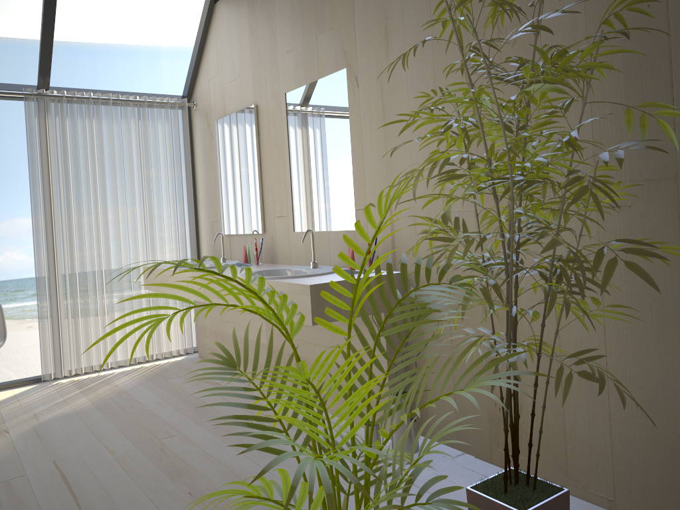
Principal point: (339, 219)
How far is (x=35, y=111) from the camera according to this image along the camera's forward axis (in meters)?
4.18

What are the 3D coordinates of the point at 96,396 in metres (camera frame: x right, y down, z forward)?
(-1.57, 1.14, 3.78)

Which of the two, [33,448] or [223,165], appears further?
[223,165]

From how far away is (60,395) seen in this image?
152 inches

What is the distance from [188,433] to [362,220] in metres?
1.41

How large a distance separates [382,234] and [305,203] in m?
0.74

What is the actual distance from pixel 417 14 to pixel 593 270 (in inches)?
67.7

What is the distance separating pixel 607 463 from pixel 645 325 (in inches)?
20.3

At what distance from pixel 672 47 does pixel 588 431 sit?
1300 millimetres

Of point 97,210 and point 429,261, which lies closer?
point 429,261

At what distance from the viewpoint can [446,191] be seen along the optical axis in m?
2.56

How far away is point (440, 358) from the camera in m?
2.65

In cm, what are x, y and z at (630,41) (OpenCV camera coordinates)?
(92, -57, 187)

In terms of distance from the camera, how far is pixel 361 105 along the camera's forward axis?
3.02 metres

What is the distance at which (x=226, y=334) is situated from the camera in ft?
14.0

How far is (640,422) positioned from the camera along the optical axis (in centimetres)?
190

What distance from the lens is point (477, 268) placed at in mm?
1658

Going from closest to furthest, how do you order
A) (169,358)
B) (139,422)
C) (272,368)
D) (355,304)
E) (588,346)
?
(355,304), (588,346), (139,422), (272,368), (169,358)

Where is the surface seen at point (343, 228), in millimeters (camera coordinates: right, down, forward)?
(20, 46, 3217)

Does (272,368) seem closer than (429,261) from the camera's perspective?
No

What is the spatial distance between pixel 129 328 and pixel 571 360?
3.45 metres

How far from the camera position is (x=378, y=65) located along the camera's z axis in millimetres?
2894

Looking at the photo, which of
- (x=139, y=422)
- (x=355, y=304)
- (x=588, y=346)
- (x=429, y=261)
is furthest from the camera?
(x=139, y=422)
